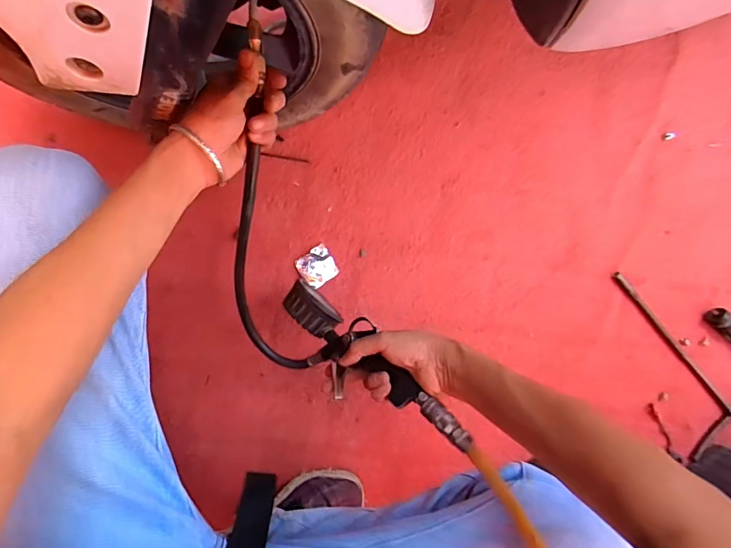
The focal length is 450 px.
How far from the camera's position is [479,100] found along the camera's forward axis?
652mm

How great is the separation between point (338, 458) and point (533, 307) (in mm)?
360

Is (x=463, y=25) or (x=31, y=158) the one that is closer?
(x=31, y=158)

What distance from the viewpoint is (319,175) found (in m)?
0.612

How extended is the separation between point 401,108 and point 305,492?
0.541 metres

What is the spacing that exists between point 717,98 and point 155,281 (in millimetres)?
878

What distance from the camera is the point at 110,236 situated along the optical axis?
0.271 meters

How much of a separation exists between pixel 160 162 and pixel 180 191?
0.024 m

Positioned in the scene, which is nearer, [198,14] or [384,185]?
[198,14]

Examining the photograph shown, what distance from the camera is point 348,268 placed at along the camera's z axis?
63.2 cm

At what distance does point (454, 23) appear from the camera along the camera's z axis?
2.078 ft

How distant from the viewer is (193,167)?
0.325 meters

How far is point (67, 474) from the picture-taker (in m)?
0.306

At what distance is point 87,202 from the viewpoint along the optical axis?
300mm

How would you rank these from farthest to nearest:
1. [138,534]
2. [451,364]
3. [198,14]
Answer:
[451,364] → [138,534] → [198,14]

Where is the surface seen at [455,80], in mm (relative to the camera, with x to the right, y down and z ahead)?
(121, -271, 640)

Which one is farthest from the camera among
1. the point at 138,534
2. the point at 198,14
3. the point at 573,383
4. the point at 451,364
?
the point at 573,383

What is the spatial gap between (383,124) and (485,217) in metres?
0.198

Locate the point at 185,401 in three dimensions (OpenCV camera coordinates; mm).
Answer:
(-251, 176, 596)

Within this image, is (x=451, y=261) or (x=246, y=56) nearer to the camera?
(x=246, y=56)

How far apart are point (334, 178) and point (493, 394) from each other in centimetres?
35.6

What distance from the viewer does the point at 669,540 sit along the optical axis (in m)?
0.268

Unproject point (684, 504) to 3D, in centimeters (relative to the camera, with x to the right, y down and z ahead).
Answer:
(17.6, 12.9, 27.5)
